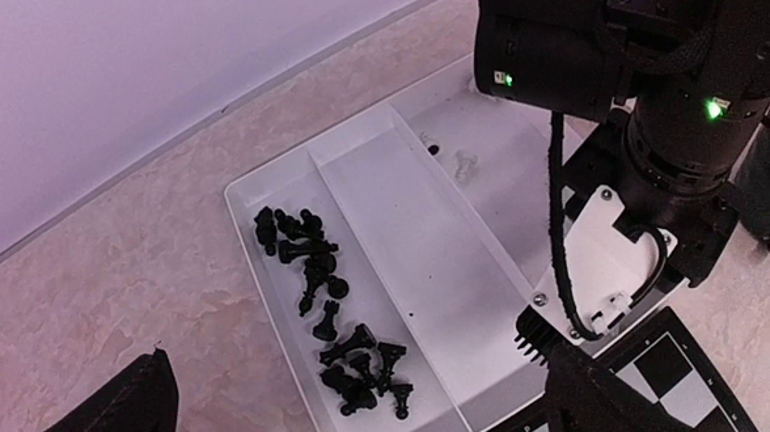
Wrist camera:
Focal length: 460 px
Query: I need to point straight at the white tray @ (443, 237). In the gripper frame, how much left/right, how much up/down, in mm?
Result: 68 mm right, then 120 mm down
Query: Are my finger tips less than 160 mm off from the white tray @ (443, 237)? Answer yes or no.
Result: no
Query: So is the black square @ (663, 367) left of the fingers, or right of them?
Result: right
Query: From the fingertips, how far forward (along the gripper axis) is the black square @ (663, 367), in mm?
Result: 79 mm
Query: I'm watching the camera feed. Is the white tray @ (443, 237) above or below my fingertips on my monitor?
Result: above
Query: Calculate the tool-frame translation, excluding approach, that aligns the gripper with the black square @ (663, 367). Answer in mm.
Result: 196 mm right, then 134 mm down
